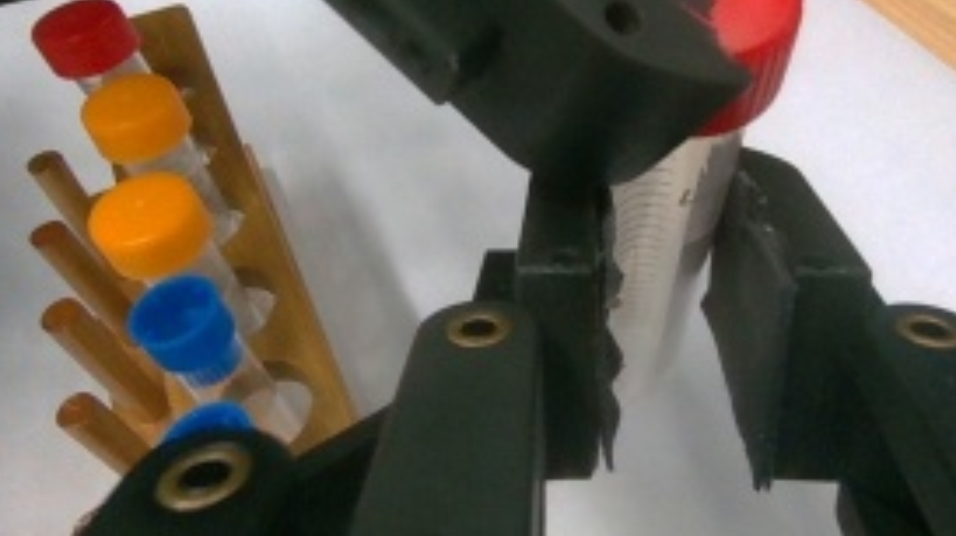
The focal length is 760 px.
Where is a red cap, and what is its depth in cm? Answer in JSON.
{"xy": [85, 40], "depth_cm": 18.0}
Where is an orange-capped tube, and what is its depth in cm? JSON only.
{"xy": [134, 110], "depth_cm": 17.3}
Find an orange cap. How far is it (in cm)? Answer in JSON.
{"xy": [148, 215], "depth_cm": 15.2}
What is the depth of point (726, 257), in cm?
9.2
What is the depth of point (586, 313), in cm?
7.5
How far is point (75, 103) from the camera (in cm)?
35.5
